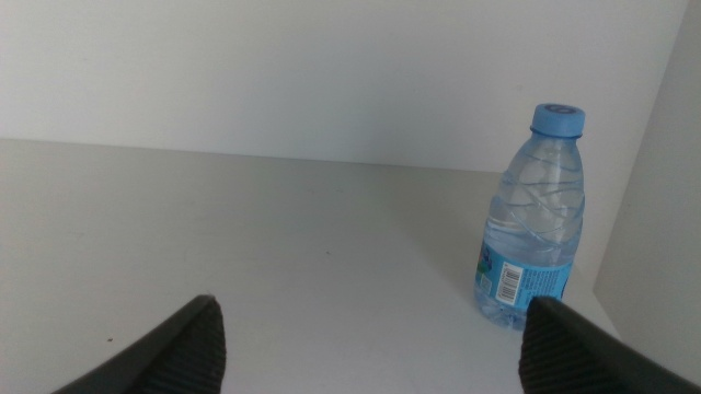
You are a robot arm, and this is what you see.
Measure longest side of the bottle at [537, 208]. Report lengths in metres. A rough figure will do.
I'd say 0.16 m.
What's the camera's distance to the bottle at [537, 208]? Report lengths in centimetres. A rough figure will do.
Around 33 cm.
